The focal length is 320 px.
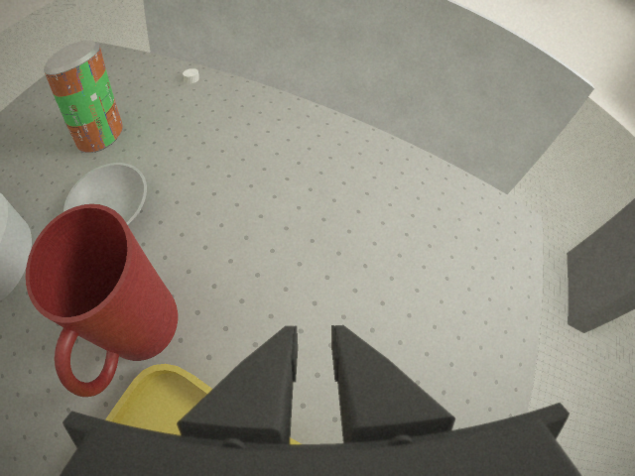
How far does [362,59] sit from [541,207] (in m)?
1.579

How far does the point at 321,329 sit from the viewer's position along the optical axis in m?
0.259

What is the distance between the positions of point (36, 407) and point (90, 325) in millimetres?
159

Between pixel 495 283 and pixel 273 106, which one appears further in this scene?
pixel 273 106

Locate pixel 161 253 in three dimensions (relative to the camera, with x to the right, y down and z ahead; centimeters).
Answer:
(-14.1, 1.4, 26.9)

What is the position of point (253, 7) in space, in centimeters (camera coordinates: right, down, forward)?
(-11.4, -41.0, 46.6)

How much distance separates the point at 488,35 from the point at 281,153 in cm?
34.8

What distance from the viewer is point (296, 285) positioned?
276 mm

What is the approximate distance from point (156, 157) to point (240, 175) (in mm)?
103

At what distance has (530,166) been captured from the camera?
485 millimetres

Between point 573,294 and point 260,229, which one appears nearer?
point 260,229

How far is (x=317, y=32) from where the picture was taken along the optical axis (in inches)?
18.49

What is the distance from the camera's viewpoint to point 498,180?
544 millimetres

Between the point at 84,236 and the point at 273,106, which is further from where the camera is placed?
the point at 273,106

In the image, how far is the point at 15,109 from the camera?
33.6 cm

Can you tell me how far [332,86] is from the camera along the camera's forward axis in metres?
0.548

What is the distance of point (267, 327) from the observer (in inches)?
9.94
